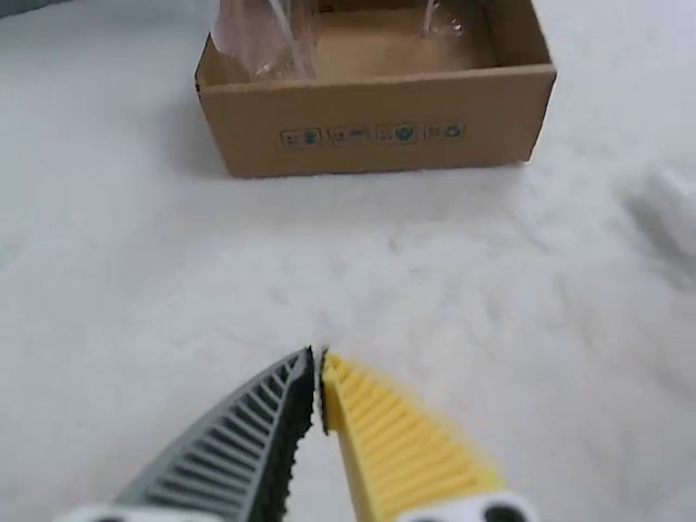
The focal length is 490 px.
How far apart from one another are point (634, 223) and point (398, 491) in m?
0.221

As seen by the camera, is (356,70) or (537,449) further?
(356,70)

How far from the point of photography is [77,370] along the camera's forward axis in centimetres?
24.1

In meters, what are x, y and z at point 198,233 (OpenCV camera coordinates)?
(-0.085, -0.016, 0.275)

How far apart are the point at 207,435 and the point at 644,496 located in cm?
17.6

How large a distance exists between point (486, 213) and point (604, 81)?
12.9 cm

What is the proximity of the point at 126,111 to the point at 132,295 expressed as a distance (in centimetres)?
15.1

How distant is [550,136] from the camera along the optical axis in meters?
0.287

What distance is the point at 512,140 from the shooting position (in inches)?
10.61

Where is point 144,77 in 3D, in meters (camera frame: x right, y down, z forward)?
(-0.151, -0.136, 0.362)

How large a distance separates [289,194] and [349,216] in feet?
0.131

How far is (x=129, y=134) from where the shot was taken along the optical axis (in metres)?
0.326

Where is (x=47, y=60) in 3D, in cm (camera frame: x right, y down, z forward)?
(-24.5, -16.4, 39.8)

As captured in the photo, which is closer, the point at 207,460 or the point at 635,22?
the point at 207,460

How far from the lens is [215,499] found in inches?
3.19

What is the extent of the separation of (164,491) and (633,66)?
349mm

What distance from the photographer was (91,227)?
0.941ft

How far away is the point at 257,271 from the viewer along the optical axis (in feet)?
0.847

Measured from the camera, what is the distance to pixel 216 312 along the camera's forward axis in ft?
0.813

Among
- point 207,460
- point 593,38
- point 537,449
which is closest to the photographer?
point 207,460

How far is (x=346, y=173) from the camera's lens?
0.950 feet

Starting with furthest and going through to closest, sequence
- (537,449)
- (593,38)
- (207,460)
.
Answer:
(593,38) → (537,449) → (207,460)

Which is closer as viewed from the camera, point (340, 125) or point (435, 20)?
point (340, 125)
